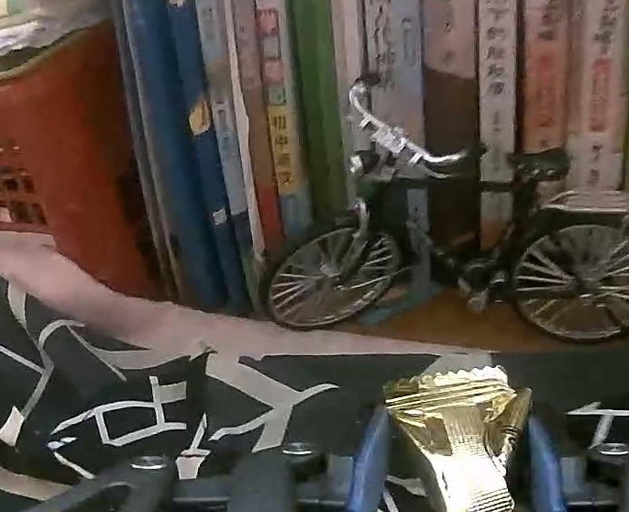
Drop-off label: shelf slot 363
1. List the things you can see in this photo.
There is a model bicycle, a row of books, a red-orange plastic basket, a black-and-white patterned cloth, and a shiny gold packet between gripper fingers.
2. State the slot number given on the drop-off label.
The drop-off label gives slot number 363.
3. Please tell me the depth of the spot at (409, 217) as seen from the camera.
Roughly 11.1 inches.
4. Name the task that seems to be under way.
Picking up a gold-wrapped item
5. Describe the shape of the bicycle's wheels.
They are round, with thin spokes spreading out from the center.
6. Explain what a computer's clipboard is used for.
It temporarily holds copied or cut data so that it can be pasted somewhere else.
